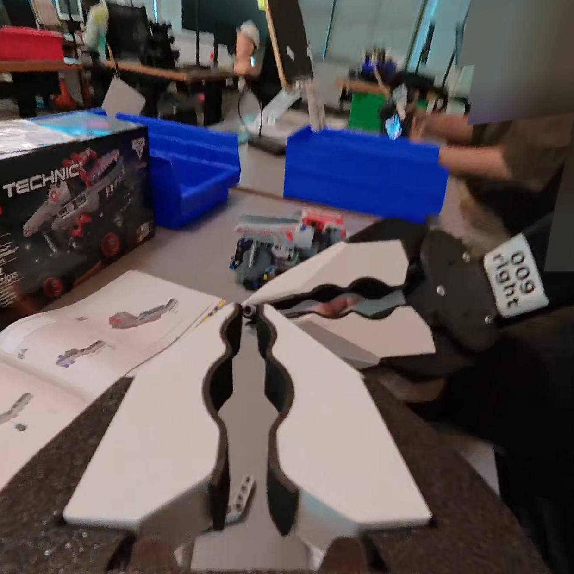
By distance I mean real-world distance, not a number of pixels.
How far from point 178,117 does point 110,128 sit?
4.809 feet

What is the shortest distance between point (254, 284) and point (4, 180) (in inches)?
10.09

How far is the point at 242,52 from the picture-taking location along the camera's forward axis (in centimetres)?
393.3

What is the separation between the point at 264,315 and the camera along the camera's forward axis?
0.125m

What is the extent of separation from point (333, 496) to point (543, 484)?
1.032ft

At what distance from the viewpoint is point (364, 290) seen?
0.655 ft

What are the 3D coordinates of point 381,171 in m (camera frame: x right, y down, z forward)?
(0.155, -0.188, 0.704)

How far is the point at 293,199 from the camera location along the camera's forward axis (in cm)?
77.3

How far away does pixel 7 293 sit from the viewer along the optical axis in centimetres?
31.7

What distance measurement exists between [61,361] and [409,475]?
29.8cm

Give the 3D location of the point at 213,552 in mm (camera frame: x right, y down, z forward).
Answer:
(-43, 156, 193)

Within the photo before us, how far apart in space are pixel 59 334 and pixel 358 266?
0.266 meters

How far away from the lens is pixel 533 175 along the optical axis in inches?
40.80

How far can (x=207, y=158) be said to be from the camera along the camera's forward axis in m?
0.711

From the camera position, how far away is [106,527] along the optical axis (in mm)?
54

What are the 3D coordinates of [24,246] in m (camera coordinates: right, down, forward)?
(-0.240, -0.036, 0.327)

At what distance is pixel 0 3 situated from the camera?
4.436 m
